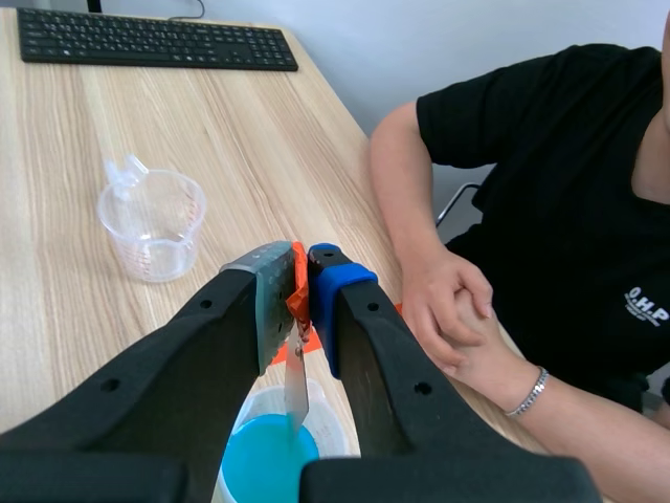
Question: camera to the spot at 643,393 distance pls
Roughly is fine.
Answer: 68 cm

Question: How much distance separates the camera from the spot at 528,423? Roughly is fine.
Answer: 42 cm

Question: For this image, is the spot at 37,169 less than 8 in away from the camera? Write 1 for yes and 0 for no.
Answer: 0

